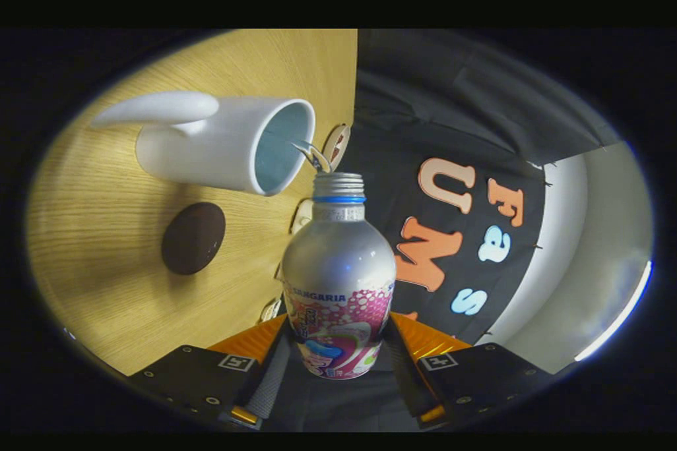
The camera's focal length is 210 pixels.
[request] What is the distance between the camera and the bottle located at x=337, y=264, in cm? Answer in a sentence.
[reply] The estimated depth of the bottle located at x=337, y=264 from the camera is 9.5cm.
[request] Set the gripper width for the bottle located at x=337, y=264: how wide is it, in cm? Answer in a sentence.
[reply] The real-world width of the bottle located at x=337, y=264 is close to 5.8cm.
